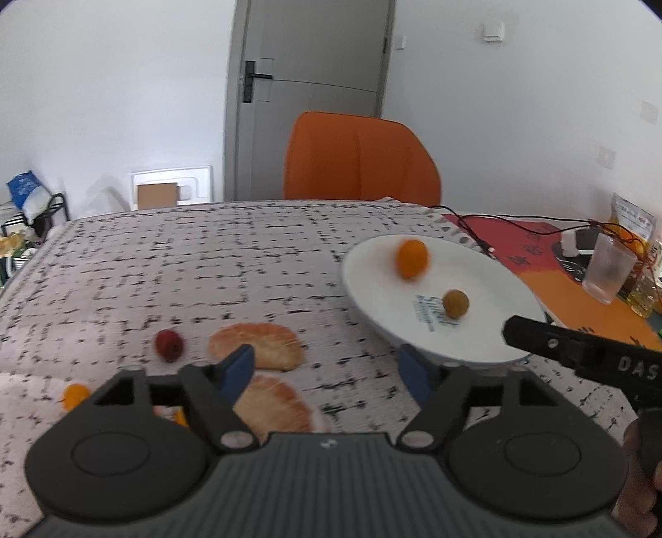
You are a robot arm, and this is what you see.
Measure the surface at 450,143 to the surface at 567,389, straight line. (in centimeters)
The direct distance between the surface at 450,143 and the surface at 567,389 works out to 119.6 cm.
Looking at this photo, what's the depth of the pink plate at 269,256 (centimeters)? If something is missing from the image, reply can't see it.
can't see it
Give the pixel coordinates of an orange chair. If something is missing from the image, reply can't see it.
360,159
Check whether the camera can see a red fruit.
yes
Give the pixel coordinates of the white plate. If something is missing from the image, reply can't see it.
488,330
